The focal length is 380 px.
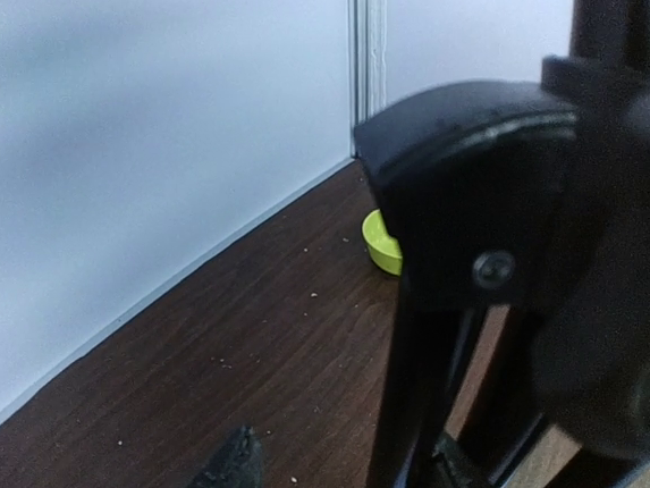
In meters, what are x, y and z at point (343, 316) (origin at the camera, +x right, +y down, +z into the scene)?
(0.021, 0.083, 0.434)

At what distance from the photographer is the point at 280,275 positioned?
49.1 cm

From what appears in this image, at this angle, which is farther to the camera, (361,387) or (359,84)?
(359,84)

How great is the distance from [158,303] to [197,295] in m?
0.055

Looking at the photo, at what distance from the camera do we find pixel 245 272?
0.497 m

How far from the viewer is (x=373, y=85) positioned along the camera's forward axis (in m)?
0.688

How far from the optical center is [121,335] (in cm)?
41.7

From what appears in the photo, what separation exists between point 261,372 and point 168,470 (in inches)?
5.50

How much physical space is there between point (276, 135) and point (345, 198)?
15.3 centimetres

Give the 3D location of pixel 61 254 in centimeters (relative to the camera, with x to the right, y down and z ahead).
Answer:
(-30.2, 1.2, 36.7)

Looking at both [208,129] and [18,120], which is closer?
[18,120]

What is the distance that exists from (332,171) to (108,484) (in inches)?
23.61

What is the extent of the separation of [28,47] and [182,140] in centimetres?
22.8

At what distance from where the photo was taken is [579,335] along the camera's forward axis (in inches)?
1.42

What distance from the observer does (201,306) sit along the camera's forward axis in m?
0.454

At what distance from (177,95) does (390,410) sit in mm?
464

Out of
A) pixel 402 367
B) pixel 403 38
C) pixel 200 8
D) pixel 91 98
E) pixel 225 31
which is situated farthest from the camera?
pixel 403 38

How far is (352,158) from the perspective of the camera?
2.455ft

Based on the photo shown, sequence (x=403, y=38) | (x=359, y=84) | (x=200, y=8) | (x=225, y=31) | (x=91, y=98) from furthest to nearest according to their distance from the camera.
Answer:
1. (x=359, y=84)
2. (x=403, y=38)
3. (x=225, y=31)
4. (x=200, y=8)
5. (x=91, y=98)

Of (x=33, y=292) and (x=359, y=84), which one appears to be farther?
(x=359, y=84)

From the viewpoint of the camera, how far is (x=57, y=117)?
1.035 feet

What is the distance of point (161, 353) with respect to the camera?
15.66 inches

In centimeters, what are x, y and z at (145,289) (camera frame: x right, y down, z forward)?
(-24.3, 6.2, 47.7)
